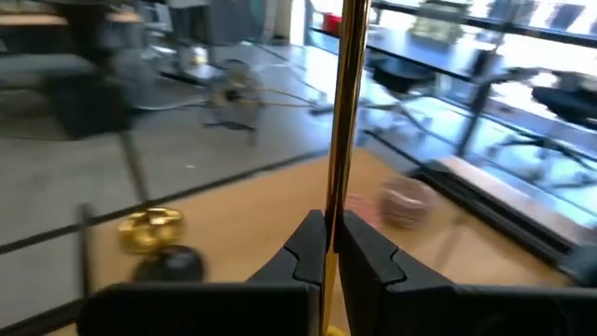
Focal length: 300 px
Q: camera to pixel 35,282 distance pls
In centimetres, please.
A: 132.0
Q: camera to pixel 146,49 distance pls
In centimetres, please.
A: 304.2
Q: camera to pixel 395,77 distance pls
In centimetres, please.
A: 251.8
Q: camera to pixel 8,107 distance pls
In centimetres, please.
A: 261.8
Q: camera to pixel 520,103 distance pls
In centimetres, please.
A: 262.2
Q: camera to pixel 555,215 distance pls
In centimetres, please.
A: 61.2
